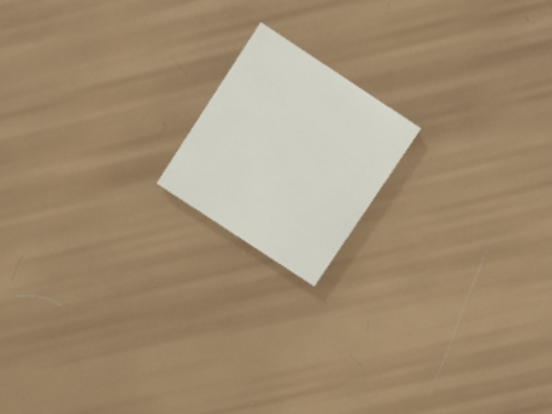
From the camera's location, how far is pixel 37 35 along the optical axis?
8.12 inches

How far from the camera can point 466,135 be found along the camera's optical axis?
215mm

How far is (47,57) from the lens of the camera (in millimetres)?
207

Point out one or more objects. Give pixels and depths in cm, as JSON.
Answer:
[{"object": "tile", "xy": [288, 154], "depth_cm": 20.8}]

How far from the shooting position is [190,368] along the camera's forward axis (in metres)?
0.22

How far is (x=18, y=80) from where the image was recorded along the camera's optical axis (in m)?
0.21

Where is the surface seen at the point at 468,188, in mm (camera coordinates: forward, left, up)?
(216, -61, 6)

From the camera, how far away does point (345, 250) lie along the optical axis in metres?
0.22

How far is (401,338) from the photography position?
0.22 m

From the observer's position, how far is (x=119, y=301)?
8.52 inches

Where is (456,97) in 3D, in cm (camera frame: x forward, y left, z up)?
(21.3, -5.7, 3.5)
